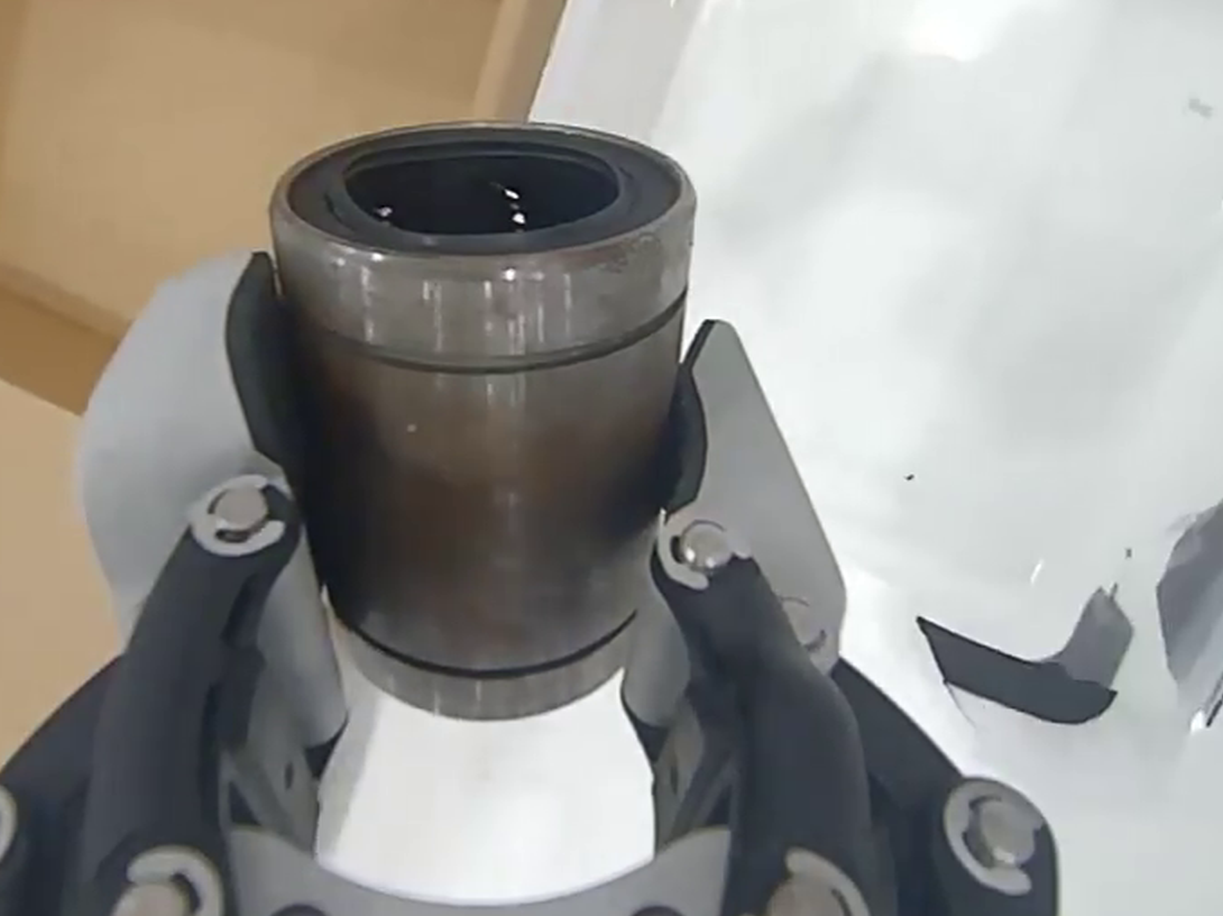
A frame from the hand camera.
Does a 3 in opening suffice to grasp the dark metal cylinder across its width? yes
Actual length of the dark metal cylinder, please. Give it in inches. 3.1
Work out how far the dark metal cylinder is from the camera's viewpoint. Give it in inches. 3.6
